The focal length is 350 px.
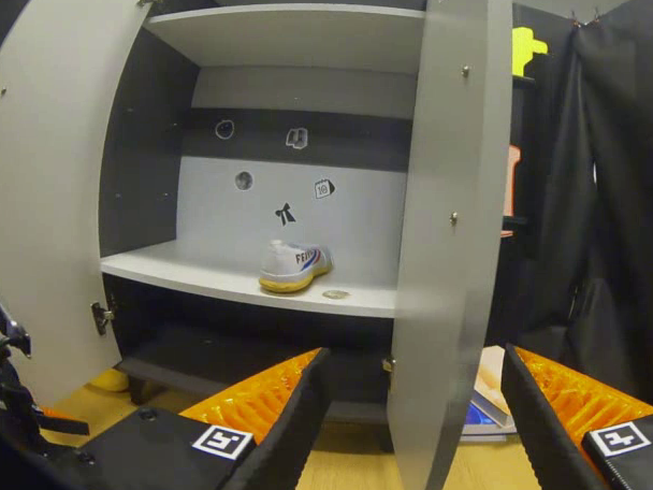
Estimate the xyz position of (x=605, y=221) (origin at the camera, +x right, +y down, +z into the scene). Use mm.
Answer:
(846, -59, 804)

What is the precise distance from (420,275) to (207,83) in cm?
68.7

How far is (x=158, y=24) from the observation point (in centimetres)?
41.1

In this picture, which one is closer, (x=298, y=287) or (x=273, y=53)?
(x=298, y=287)

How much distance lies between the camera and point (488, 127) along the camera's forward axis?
143 millimetres

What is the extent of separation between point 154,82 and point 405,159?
1.741 ft

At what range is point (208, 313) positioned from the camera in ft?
2.406

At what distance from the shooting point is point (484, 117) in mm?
142

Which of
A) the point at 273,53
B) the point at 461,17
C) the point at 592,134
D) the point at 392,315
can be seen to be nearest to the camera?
the point at 461,17

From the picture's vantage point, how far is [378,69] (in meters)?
0.608

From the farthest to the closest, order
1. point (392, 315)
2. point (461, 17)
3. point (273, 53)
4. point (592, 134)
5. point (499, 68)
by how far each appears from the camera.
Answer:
point (592, 134)
point (273, 53)
point (392, 315)
point (461, 17)
point (499, 68)

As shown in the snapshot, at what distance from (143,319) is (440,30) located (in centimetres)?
68.3

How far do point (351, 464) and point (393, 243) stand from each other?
48.4cm

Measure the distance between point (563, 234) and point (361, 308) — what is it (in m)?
0.851

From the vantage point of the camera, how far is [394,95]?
2.085 feet

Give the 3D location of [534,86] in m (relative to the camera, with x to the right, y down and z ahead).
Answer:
(0.662, -0.594, 0.868)

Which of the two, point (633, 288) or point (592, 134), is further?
point (592, 134)

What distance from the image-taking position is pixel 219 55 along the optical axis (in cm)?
58.0

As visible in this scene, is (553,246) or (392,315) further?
(553,246)

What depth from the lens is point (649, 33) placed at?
44.5 centimetres

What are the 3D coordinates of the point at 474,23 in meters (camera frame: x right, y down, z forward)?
(0.082, -0.154, 0.155)

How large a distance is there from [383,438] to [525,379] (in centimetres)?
52.0

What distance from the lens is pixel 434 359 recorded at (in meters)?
0.214
